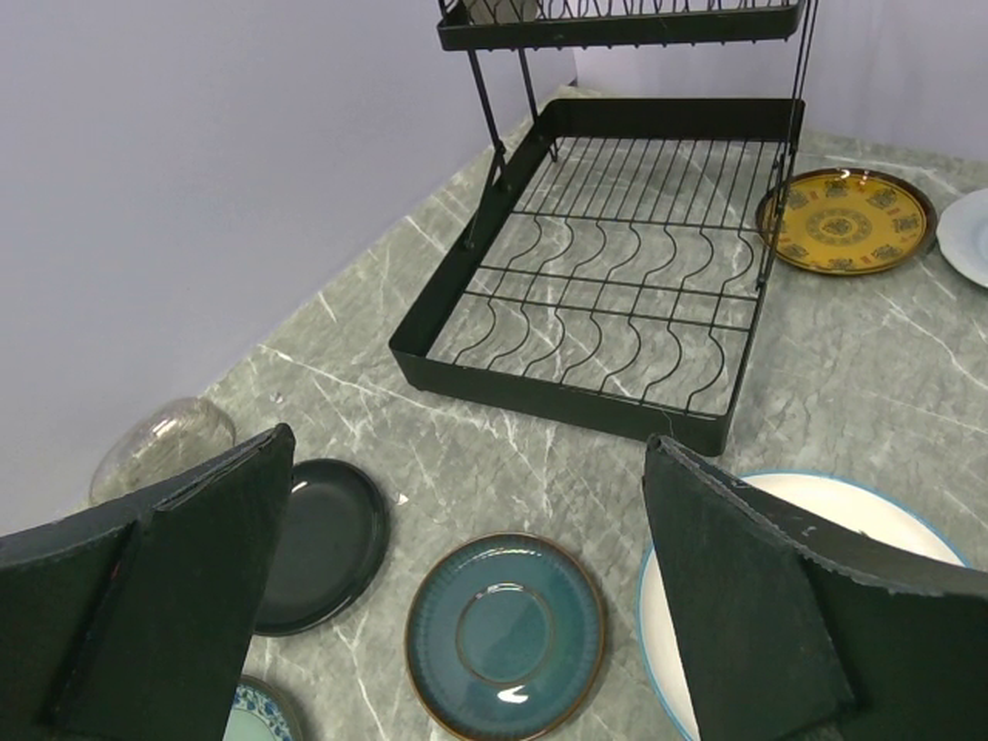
camera depth of the blue plate at (x=505, y=616) = 42.8 cm.
left or right the blue plate at (x=505, y=616) = Right.
the pale white plate at (x=849, y=505) lateral offset from jaws = Right by 24.8 cm.
fingertip plane to the pale white plate at (x=849, y=505) = 11.2 cm.
